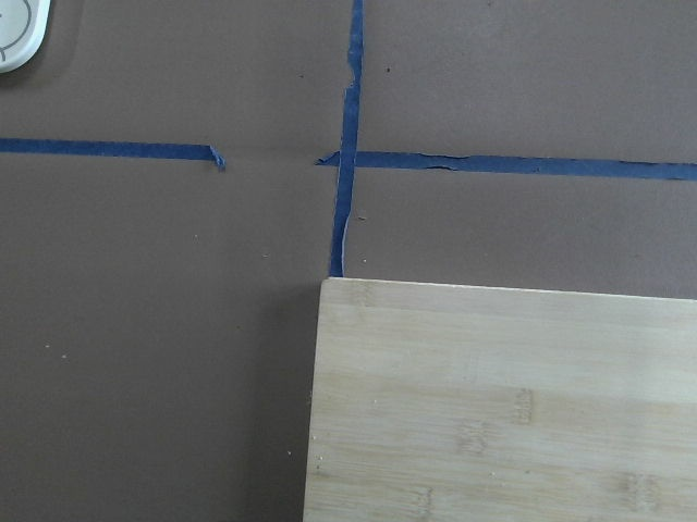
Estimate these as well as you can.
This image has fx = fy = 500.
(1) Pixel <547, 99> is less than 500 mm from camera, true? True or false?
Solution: True
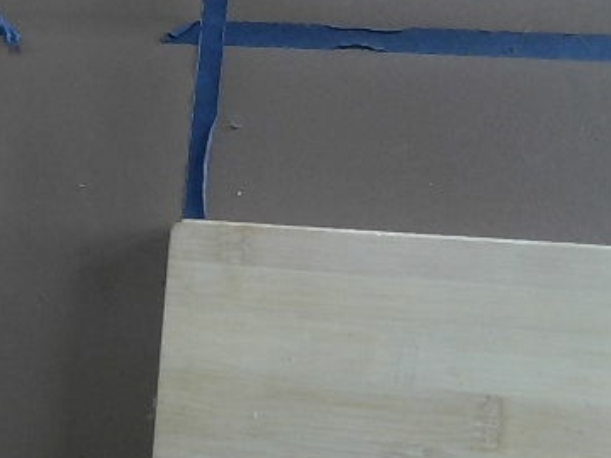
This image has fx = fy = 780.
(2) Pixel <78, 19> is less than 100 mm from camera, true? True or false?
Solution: False
